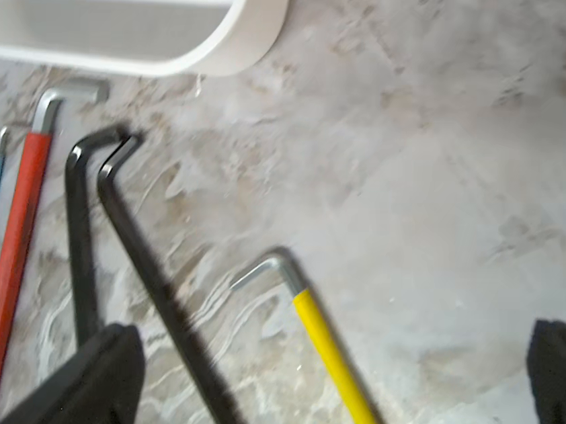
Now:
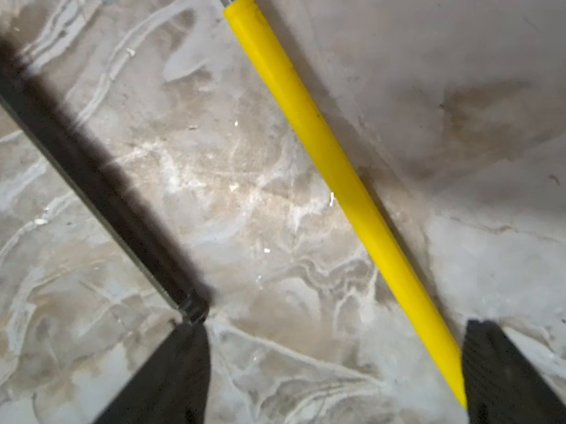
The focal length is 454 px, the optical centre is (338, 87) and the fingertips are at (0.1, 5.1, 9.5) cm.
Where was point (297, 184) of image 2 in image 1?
[334, 412]
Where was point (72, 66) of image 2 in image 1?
[214, 327]
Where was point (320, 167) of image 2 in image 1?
[348, 406]
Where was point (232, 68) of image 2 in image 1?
[297, 332]
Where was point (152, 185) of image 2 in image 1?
[250, 407]
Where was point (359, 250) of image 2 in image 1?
out of view
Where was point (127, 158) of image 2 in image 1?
[237, 387]
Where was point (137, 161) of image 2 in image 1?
[242, 390]
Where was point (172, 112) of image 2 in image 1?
[264, 358]
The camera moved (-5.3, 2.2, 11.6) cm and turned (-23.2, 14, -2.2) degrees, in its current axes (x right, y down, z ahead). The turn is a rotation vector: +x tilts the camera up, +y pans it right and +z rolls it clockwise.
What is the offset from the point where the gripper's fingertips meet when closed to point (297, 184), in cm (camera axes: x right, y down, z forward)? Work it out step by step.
Same point in image 1: (334, 412)
Lens distortion: small
Corrected for the turn = (334, 412) rotated by (23.2, -14, 2.2) degrees = (222, 190)
Shift in x = 222 − 297 = -75 px
Pixels from centre = 222 − 338 = -116 px
Depth = (focal length × move right − pixels from centre × move ahead) ÷ shift = (454 × (-5.3) − (-116) × 11.6) ÷ (-75) = (-2406.2 − (-1345.6)) ÷ (-75) = -1060.6 ÷ (-75) = 14.1 cm
Right of the camera ≈ -1.3 cm
Down from the camera ≈ 2.8 cm
From the fingertips = (right, down, depth) − fingertips = (-1.3, 2.8, 14.1) − (0.1, 5.1, 9.5) = (-1.4, -2.3, 4.6) cm
If I closed now, would that point be between the fingertips? no
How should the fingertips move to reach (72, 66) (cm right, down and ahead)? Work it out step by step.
Same point in image 1: (214, 327)
Lens distortion: small, but non-square pixels can throw off triangulation
Depth ≈ 13.9 cm
Right of the camera = (x − centre x) × depth ÷ focal length = (72 − 338) × 13.9 ÷ 454 = -8.1 cm
Down from the camera = (y − centre y) × depth ÷ focal length = (66 − 87) × 13.9 ÷ 454 = -0.6 cm
From the fingertips = (right, down, depth) − fingertips = (-8.1, -0.6, 13.9) − (0.1, 5.1, 9.5) = (-8.2, -5.7, 4.4) cm
If I closed now, would that point be between the fingertips? no
